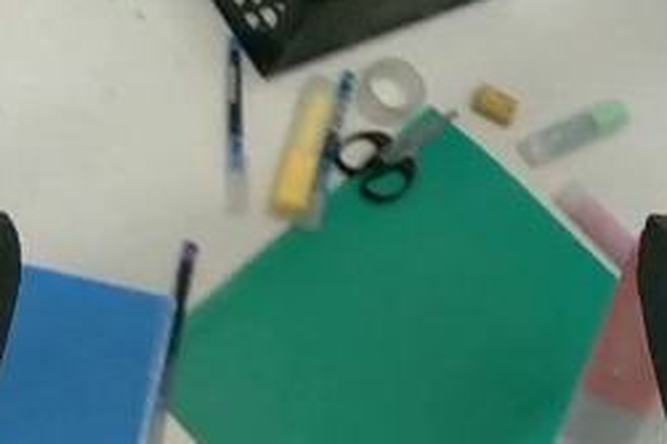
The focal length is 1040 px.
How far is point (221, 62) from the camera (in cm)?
75.3
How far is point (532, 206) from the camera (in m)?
0.791
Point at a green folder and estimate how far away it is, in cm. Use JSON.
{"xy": [386, 368], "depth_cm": 67.4}
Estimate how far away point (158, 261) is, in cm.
65.4
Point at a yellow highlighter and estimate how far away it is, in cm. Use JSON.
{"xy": [301, 155], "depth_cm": 72.3}
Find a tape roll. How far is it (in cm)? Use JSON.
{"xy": [391, 89], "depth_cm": 80.1}
